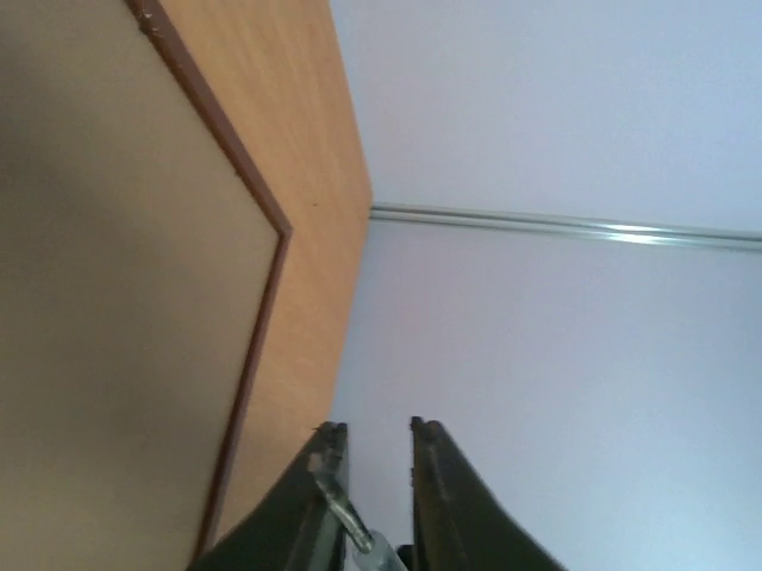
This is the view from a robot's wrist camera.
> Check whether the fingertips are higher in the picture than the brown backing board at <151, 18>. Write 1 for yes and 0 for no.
0.
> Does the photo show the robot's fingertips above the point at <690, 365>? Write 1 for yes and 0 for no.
0.
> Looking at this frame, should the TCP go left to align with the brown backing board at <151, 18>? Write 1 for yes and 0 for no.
1
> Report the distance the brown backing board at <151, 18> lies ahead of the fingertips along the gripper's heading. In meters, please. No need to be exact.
Roughly 0.22 meters.
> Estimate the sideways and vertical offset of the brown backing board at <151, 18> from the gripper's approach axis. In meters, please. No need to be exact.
0.13 meters left / 0.09 meters up.
